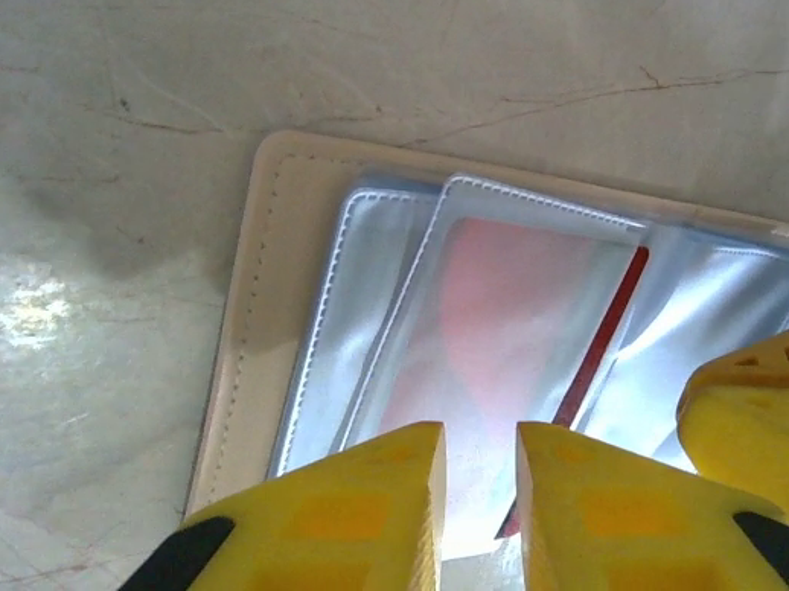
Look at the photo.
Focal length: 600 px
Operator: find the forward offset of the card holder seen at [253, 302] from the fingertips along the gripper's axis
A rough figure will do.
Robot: 2 centimeters
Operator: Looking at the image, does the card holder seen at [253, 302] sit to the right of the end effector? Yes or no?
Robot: No
